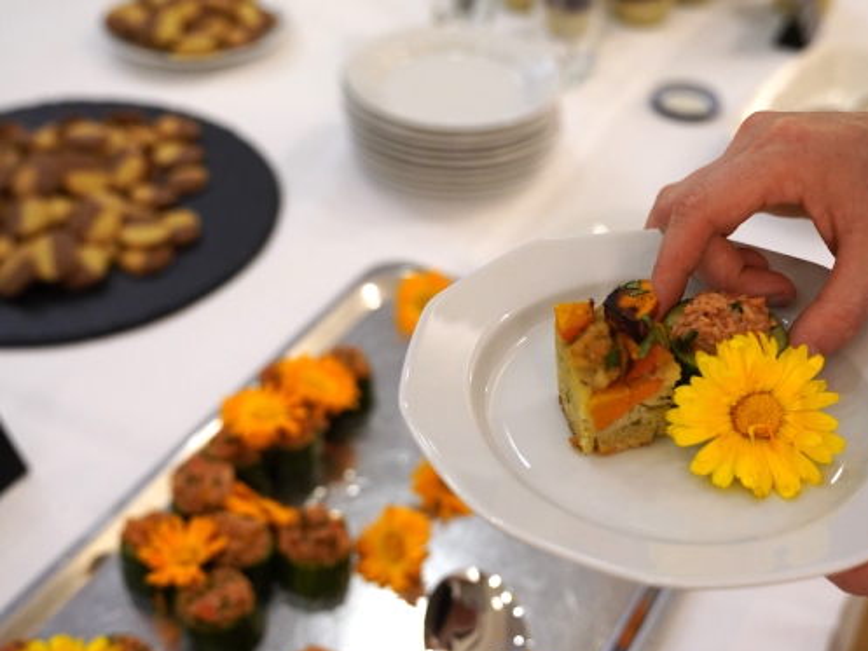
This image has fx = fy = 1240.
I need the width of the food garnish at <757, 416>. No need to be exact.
6cm
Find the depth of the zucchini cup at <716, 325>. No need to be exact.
44cm
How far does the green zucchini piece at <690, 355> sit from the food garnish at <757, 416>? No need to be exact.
4cm
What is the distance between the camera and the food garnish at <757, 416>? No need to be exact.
43cm
